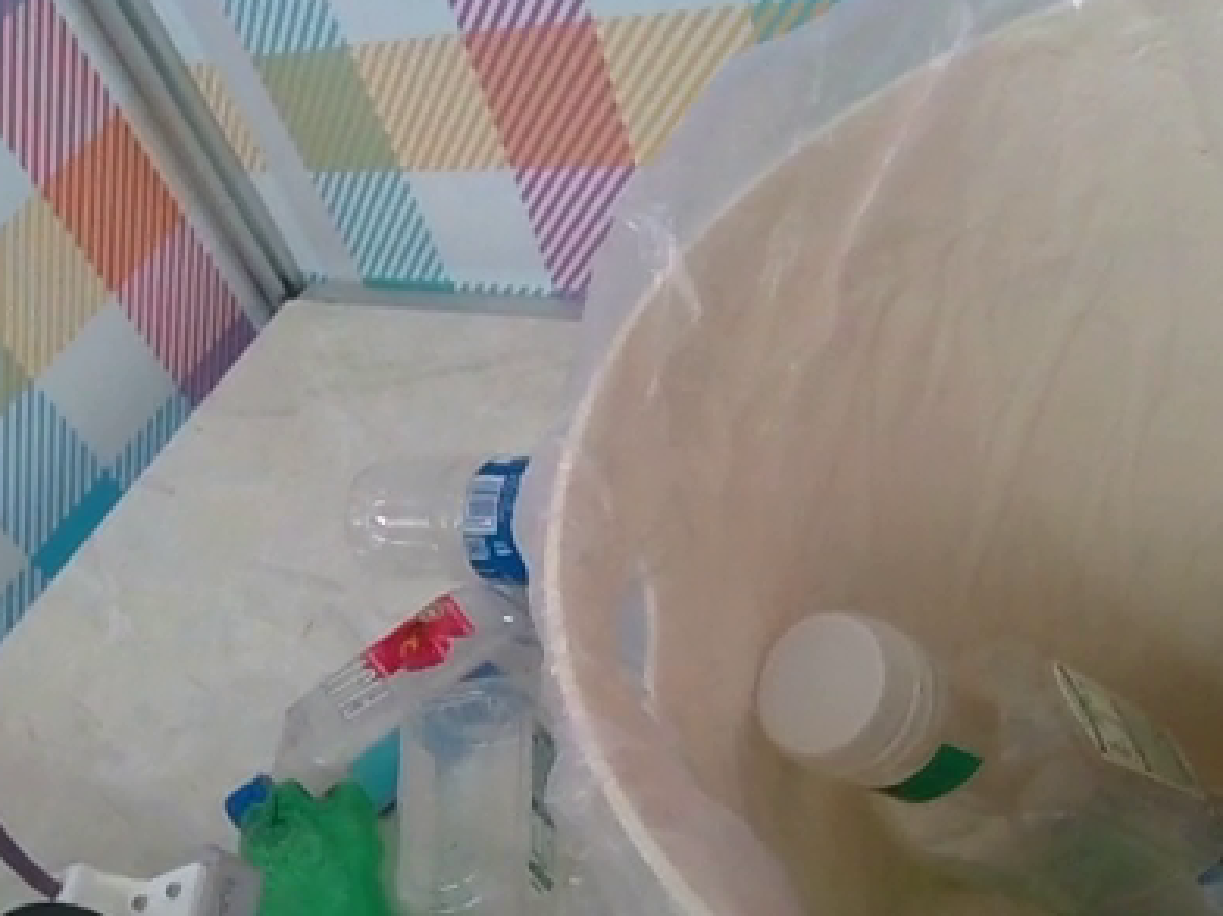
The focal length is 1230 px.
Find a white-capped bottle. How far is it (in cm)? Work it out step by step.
Pixel: (477, 748)
Endpoints: (398, 886), (548, 886)
Apparent span = 548 - 398 = 150 px
True span ≈ 6.0 cm
Distance from the camera = focal length × true span / apparent span = 1230 × 6.0 / 150 = 49.2 cm
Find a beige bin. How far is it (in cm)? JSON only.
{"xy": [1027, 282], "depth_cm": 30.3}
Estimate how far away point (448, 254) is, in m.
0.845
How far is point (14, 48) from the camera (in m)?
0.767
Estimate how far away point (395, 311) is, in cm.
84.7
